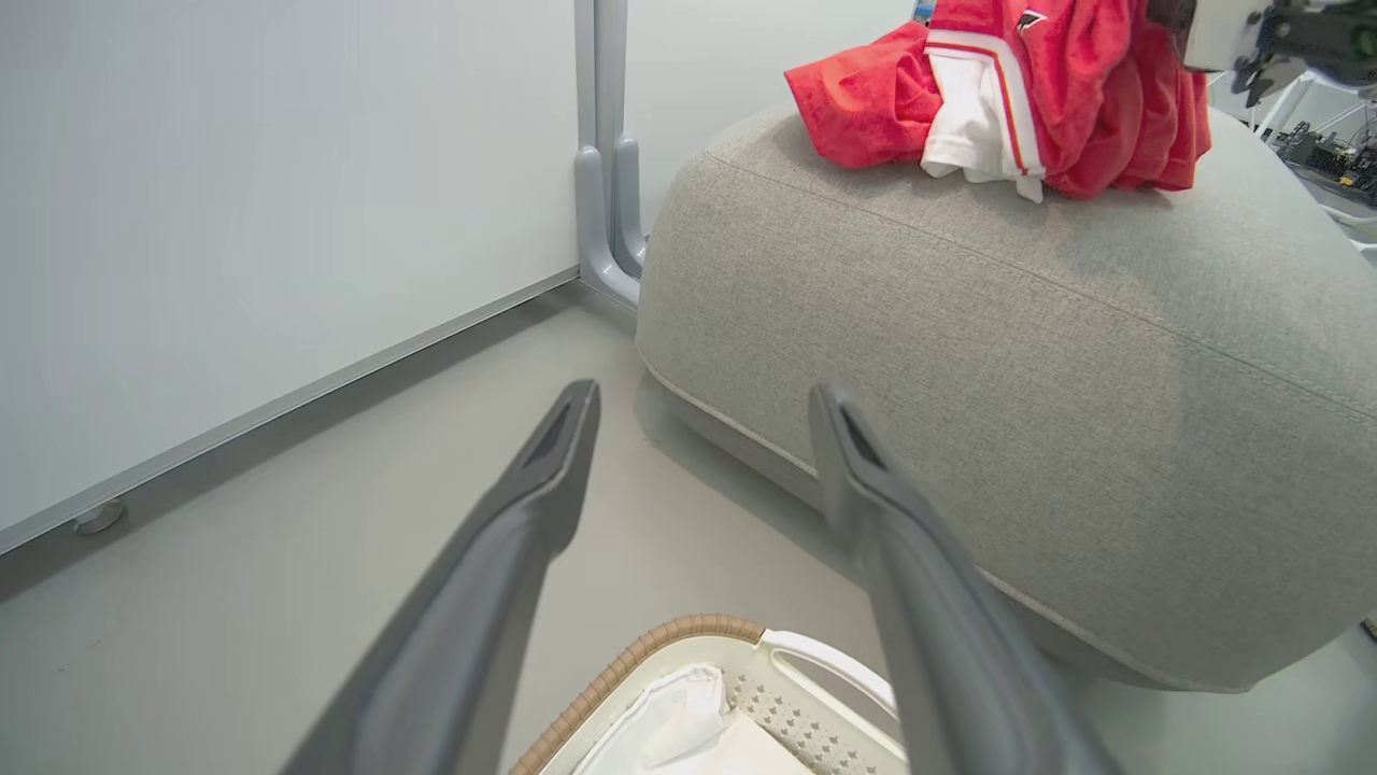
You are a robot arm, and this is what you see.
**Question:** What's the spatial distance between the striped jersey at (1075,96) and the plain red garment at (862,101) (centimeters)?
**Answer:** 11.6 cm.

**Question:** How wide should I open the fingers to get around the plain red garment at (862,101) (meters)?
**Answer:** 0.086 m.

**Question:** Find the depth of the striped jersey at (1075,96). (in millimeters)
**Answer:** 285 mm.

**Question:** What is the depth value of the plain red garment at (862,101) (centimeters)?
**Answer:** 33.0 cm.

